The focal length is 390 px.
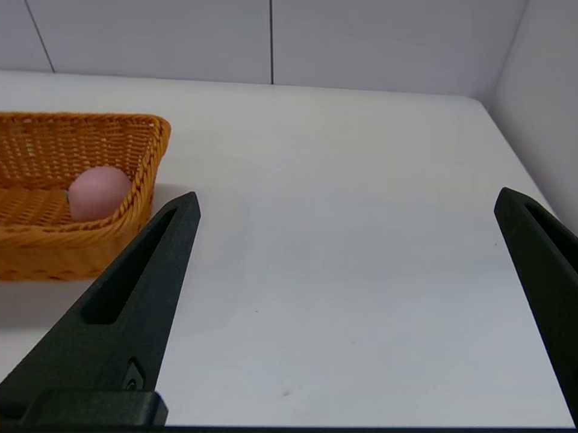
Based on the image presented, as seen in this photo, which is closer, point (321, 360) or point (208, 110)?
point (321, 360)

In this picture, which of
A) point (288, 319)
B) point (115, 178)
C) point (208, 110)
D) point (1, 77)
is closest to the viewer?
point (288, 319)

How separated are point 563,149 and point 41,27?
2.717ft

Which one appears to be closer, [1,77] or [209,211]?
[209,211]

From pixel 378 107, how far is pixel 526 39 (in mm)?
249

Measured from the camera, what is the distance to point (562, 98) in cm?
47.9

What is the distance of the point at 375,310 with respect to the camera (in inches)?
12.17

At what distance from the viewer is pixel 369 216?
0.396 meters

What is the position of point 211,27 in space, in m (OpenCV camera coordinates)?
(-0.125, -0.307, 0.638)

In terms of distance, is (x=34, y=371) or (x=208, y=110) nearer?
(x=34, y=371)

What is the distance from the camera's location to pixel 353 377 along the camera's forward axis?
0.268 meters

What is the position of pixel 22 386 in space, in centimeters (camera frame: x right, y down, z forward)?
(-4.4, 2.8, 6.6)

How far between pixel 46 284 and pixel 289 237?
0.215 m

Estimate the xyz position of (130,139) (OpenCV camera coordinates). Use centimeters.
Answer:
(-16.4, -8.0, 41.5)

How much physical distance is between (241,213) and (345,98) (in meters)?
0.316

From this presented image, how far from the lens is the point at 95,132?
0.414 metres

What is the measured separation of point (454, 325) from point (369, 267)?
85 mm

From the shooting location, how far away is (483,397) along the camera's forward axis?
0.828 feet

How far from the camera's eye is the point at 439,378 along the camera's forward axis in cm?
26.4

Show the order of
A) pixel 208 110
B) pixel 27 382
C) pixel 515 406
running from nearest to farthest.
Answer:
pixel 27 382
pixel 515 406
pixel 208 110

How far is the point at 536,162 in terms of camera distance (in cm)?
52.6

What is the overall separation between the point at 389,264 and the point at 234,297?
0.139 m

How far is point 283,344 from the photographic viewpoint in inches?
11.41
